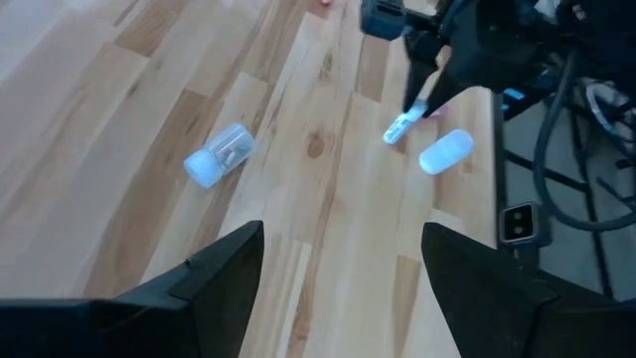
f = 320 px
Input: Is the white cap at pixel (204, 168) small enough across to fit between gripper fingers set to 7cm? Yes or no?
Output: yes
Input: Is the bottle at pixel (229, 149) thinner than 5.7cm in width? Yes or no?
Output: yes
Input: Tell me which way the white cap at pixel (204, 168) should move sideways to be centred in the frame.
Output: right
